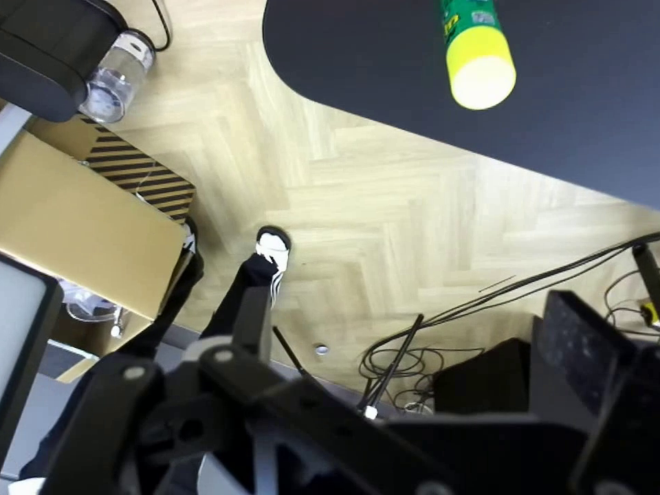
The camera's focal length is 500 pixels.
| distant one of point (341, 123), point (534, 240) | Point (534, 240). |
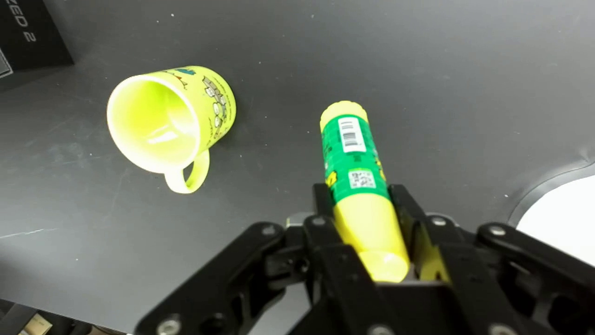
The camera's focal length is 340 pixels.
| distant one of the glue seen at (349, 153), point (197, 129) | Point (197, 129). |
